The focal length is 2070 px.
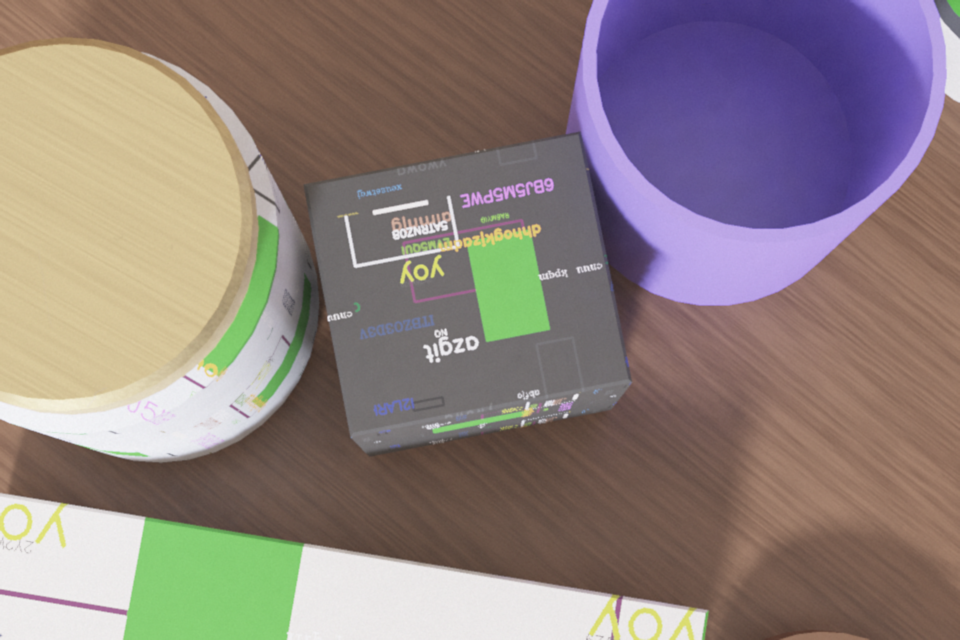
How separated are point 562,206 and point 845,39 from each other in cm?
9.8

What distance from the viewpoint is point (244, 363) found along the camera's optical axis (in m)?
0.452

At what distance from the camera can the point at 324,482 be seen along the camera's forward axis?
21.62 inches

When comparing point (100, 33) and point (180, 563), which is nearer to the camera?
point (180, 563)

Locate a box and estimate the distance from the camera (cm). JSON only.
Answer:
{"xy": [468, 294], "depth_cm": 47.3}

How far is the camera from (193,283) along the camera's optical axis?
41.6 cm

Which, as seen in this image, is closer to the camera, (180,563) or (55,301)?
(55,301)

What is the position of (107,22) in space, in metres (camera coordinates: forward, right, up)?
(0.564, -0.102, 0.081)

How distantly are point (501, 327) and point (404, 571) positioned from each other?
7.4 centimetres

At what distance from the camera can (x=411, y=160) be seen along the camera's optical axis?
1.836 feet

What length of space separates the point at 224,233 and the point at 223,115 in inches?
1.32

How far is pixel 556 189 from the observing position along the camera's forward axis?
476mm

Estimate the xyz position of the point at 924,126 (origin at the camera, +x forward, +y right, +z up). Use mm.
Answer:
(453, 97, 42)

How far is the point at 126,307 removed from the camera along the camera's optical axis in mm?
416

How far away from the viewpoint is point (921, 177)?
0.559 meters

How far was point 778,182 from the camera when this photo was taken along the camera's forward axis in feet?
1.820

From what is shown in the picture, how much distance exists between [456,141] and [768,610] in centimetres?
15.0

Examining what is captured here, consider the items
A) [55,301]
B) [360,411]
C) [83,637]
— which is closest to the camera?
[55,301]
